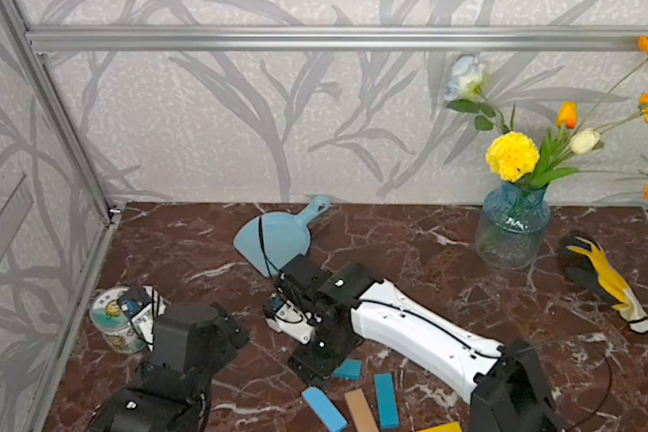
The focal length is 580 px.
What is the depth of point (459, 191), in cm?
125.2
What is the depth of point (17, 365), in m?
0.98
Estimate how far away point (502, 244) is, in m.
1.08
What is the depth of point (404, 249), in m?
1.17
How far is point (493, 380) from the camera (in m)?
0.61
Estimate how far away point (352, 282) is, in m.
0.72
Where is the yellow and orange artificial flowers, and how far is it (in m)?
(527, 145), 0.892 m
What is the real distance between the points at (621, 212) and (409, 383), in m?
0.62
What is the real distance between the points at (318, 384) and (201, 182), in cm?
57.1
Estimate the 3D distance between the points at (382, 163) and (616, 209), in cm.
51.4
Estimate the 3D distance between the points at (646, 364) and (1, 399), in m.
1.07
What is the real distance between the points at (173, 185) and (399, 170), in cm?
47.8
